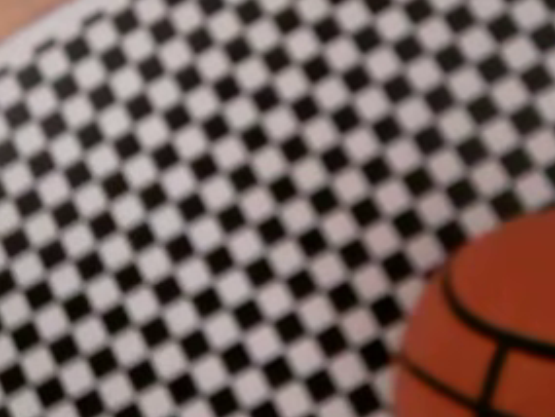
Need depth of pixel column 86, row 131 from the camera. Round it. 16 cm
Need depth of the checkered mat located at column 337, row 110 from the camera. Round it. 15 cm
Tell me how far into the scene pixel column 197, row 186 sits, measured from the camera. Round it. 15 cm
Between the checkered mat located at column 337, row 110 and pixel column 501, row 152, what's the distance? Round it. 4 cm
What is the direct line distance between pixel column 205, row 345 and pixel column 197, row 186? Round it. 3 cm
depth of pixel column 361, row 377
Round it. 15 cm
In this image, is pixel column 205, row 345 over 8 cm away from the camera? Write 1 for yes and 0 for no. 1
